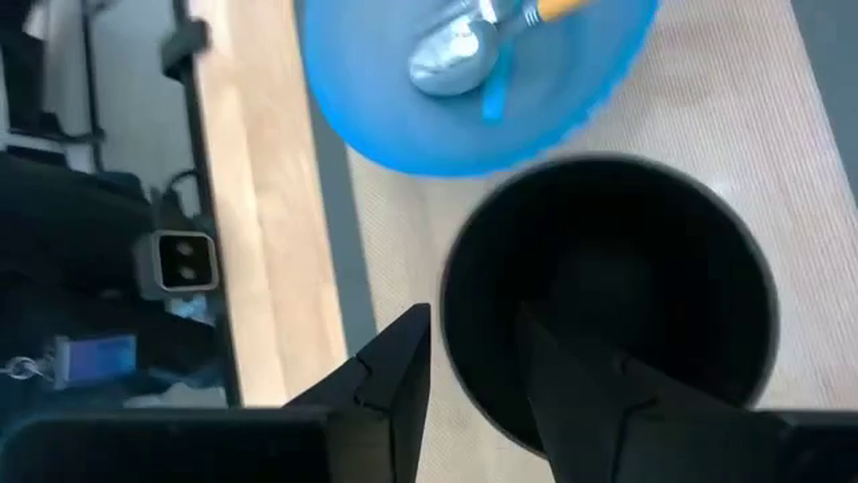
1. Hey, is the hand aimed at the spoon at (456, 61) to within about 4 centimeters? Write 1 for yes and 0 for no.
0
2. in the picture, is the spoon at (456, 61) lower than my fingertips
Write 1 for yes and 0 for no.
0
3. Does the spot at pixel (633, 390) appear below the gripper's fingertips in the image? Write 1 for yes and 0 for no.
1
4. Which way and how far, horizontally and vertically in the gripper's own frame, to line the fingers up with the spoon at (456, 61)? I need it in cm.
Right 0.3 centimeters and up 6.6 centimeters
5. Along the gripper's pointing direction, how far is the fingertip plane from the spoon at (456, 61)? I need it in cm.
Approximately 16.7 centimeters
